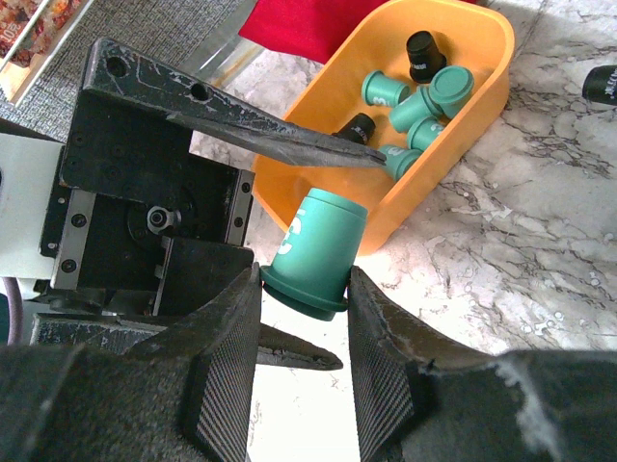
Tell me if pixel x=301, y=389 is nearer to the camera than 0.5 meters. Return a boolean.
True

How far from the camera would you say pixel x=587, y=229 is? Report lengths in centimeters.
It's about 26.7 centimeters away.

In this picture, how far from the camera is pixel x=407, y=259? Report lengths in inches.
Approximately 13.2 inches.

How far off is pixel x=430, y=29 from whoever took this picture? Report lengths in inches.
Approximately 14.3 inches.

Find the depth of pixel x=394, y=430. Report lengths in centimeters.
It's roughly 6.5 centimeters from the lens.

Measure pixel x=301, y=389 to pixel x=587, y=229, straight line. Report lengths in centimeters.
Roughly 26.9 centimeters.

